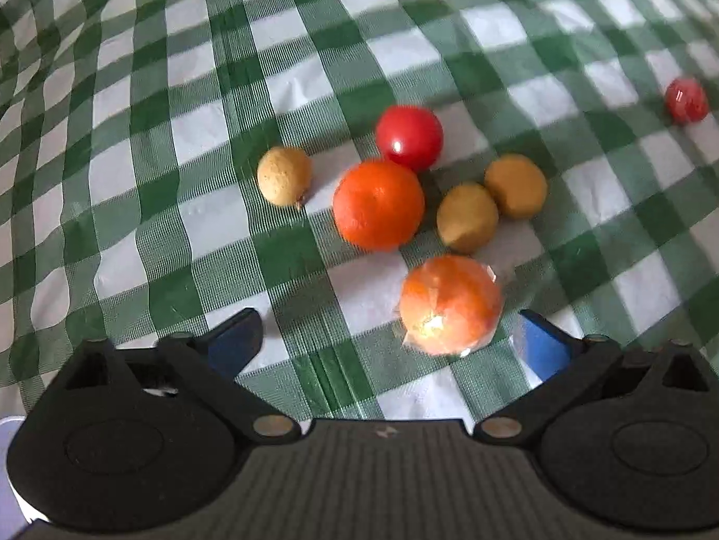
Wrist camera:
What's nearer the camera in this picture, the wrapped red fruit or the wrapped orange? wrapped orange
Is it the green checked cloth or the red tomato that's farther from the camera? green checked cloth
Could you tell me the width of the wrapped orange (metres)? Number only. 0.037
